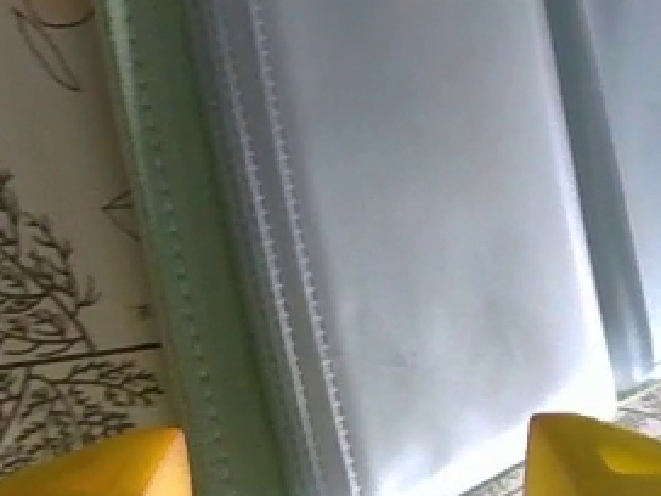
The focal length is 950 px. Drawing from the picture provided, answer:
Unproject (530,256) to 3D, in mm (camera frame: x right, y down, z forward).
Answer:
(32, 1, 154)

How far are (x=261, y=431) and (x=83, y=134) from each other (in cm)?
4.8

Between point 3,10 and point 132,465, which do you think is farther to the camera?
point 3,10

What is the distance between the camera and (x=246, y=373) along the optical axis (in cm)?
13.6

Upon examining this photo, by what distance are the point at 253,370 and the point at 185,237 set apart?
22 mm

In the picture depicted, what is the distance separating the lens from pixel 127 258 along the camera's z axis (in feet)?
0.439

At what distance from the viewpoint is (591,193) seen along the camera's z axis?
168mm

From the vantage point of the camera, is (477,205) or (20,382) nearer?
(20,382)

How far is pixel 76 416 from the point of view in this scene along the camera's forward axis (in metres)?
0.131

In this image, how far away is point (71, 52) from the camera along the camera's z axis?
0.128 metres

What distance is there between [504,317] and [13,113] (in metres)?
0.080

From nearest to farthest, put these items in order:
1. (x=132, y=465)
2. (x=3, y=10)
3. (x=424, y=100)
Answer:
(x=132, y=465)
(x=3, y=10)
(x=424, y=100)

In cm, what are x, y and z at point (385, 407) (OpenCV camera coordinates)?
(0.8, 2.2, 14.1)

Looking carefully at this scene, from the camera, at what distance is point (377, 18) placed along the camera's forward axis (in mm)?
139

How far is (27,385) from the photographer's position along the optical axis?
0.419ft

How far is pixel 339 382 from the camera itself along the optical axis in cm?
13.7

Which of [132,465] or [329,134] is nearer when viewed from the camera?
[132,465]

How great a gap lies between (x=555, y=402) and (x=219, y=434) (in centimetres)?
5.7

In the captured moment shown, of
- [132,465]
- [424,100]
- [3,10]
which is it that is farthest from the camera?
[424,100]

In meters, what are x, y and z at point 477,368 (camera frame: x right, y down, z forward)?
(0.023, 0.018, 0.149)

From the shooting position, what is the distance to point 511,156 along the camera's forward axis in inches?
6.04

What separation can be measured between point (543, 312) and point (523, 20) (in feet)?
0.159

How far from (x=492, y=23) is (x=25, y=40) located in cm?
7.3
